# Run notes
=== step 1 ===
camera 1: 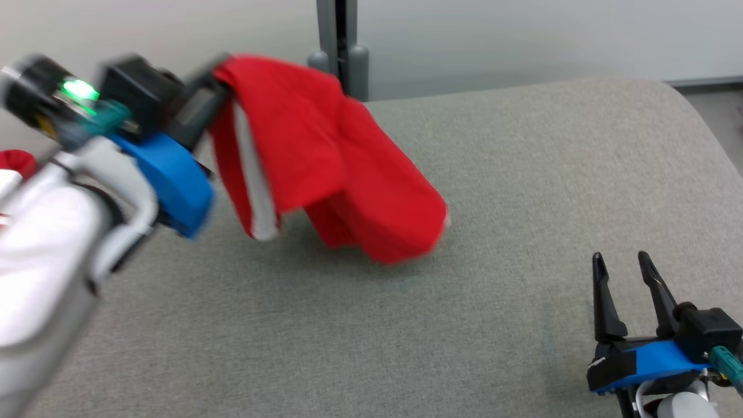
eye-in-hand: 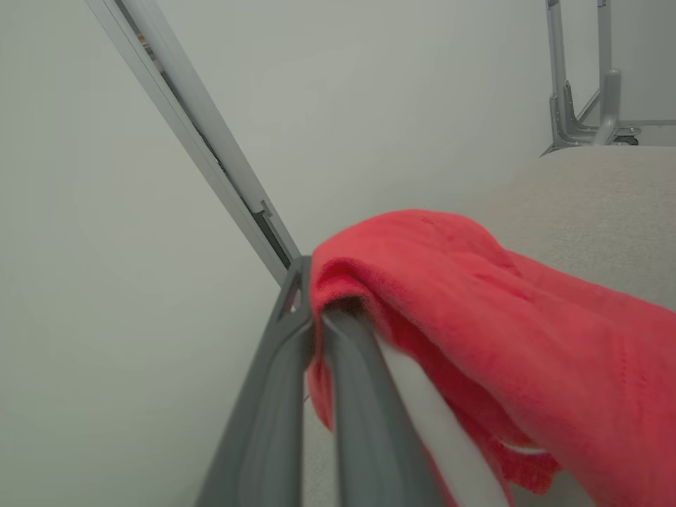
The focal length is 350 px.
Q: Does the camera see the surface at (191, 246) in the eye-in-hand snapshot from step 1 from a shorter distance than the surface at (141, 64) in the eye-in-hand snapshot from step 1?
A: No
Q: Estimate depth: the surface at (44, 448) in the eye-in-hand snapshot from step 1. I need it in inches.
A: The surface at (44, 448) in the eye-in-hand snapshot from step 1 sits 18.7 inches from the camera.
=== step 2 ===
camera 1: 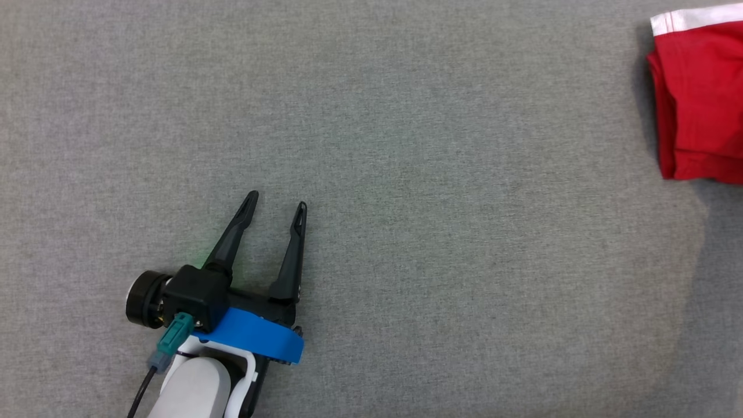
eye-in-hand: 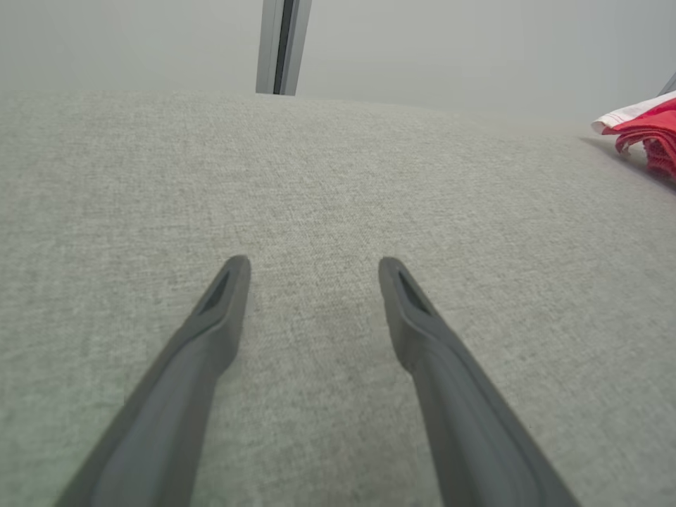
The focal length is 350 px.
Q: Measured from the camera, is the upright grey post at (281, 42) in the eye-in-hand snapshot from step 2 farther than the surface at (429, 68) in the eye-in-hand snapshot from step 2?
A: No
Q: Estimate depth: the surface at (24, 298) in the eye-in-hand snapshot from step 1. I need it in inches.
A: Along the camera's viewing axis, the surface at (24, 298) in the eye-in-hand snapshot from step 1 is 16.6 inches out.
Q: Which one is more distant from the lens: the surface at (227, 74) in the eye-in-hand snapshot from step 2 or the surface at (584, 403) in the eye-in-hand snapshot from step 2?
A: Between the surface at (584, 403) in the eye-in-hand snapshot from step 2 and the surface at (227, 74) in the eye-in-hand snapshot from step 2, the one that lies farther from the camera is the surface at (227, 74) in the eye-in-hand snapshot from step 2.
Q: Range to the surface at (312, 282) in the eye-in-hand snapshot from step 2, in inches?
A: The distance from the camera to the surface at (312, 282) in the eye-in-hand snapshot from step 2 is 4.7 inches.
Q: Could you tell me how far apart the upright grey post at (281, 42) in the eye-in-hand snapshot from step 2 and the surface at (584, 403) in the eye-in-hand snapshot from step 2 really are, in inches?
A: The direct distance between the upright grey post at (281, 42) in the eye-in-hand snapshot from step 2 and the surface at (584, 403) in the eye-in-hand snapshot from step 2 works out to 22.8 inches.
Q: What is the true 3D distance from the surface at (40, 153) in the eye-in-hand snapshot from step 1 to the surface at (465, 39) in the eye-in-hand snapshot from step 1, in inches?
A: Measured point to point, the surface at (40, 153) in the eye-in-hand snapshot from step 1 and the surface at (465, 39) in the eye-in-hand snapshot from step 1 are 33.6 inches apart.
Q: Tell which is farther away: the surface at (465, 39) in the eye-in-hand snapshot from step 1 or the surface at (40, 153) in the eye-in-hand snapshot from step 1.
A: When the surface at (465, 39) in the eye-in-hand snapshot from step 1 and the surface at (40, 153) in the eye-in-hand snapshot from step 1 are compared by camera distance, the farther is the surface at (465, 39) in the eye-in-hand snapshot from step 1.
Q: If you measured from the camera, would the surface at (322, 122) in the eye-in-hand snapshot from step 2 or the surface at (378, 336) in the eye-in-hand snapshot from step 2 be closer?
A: The nearer to the camera, of the surface at (322, 122) in the eye-in-hand snapshot from step 2 and the surface at (378, 336) in the eye-in-hand snapshot from step 2, is the surface at (378, 336) in the eye-in-hand snapshot from step 2.
